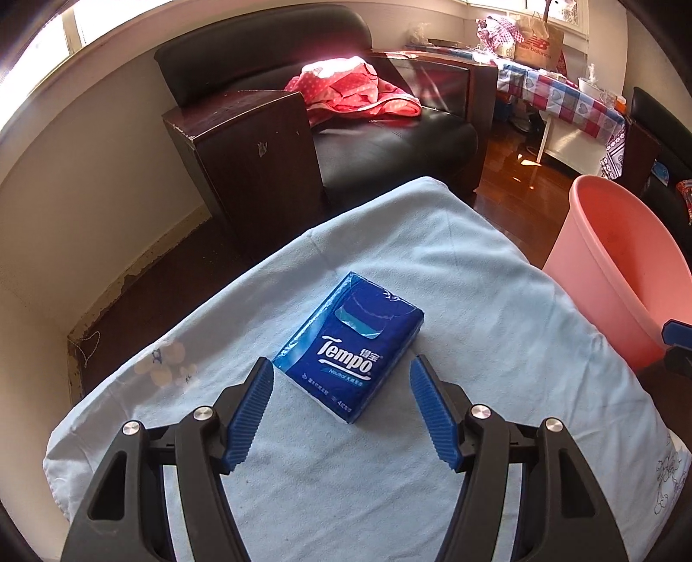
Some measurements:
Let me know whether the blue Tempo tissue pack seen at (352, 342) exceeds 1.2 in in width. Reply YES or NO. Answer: YES.
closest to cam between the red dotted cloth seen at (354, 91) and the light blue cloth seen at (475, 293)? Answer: The light blue cloth.
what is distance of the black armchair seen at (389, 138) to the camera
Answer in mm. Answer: About 555 mm.
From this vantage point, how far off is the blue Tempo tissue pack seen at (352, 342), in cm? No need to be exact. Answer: About 14 cm.
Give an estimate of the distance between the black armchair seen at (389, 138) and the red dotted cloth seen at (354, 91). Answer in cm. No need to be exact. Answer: About 25 cm.
